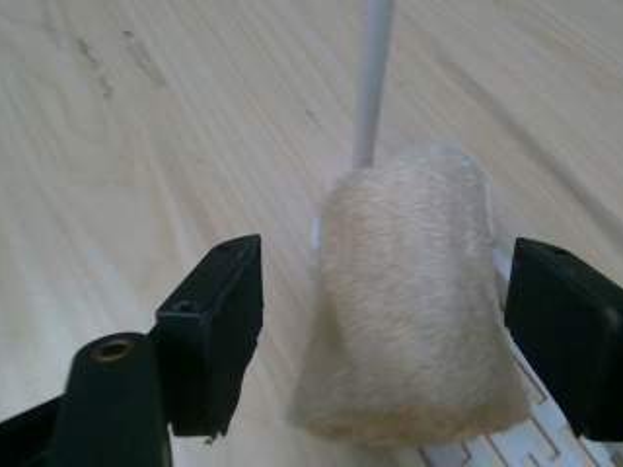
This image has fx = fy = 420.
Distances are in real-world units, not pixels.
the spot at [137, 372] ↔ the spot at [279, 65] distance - 8.0 in.
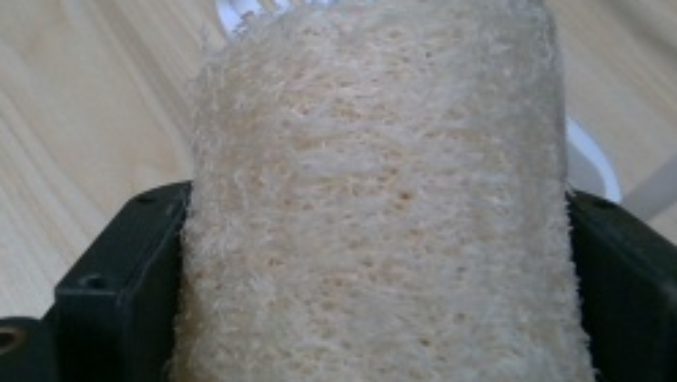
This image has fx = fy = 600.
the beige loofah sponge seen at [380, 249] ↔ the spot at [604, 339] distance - 1.4 in.
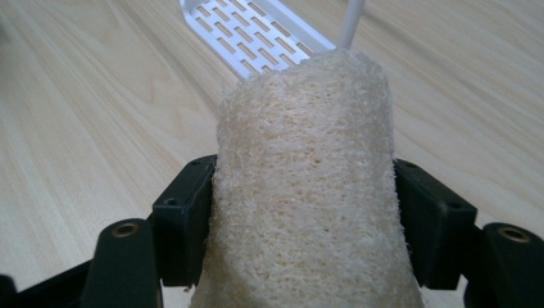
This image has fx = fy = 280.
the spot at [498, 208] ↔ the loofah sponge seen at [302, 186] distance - 6.9 in.
